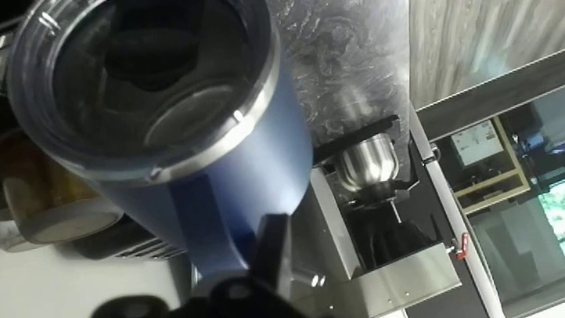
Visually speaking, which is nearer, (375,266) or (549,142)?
(375,266)

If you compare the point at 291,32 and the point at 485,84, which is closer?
the point at 291,32

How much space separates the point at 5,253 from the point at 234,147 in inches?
26.79

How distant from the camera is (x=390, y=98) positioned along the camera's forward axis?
1407 millimetres

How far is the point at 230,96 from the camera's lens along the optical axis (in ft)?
0.61

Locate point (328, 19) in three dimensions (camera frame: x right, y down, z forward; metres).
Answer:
(0.068, -0.202, 0.838)

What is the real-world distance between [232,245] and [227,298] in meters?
0.07

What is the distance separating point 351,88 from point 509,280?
5.37 m

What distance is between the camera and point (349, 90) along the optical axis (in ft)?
3.97

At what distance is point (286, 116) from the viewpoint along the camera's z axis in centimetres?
21.1

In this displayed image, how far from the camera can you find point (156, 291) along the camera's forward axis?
1124 mm

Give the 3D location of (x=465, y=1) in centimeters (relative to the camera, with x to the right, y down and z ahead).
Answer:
(119.5, -103.3, 367.2)

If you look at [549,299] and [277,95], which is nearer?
[277,95]

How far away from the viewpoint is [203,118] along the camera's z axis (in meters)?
0.19

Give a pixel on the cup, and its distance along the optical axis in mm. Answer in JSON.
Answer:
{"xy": [281, 156], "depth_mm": 217}

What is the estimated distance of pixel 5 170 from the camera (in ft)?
1.90

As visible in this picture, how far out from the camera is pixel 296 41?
34.37 inches

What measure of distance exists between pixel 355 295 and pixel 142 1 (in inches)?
53.21
